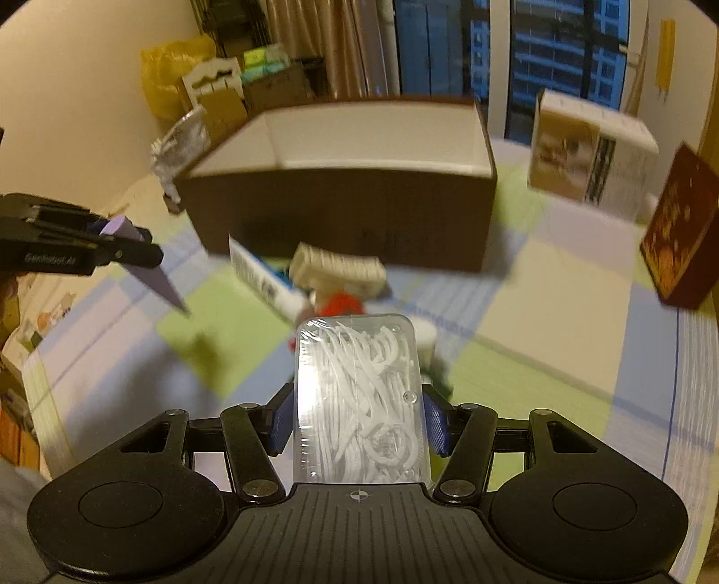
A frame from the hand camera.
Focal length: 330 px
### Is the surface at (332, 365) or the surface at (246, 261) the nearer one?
surface at (332, 365)

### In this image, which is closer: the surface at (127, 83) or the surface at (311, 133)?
surface at (311, 133)

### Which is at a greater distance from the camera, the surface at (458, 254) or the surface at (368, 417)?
surface at (458, 254)

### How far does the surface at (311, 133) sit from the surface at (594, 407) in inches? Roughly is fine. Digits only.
21

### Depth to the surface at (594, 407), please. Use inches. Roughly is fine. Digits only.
9

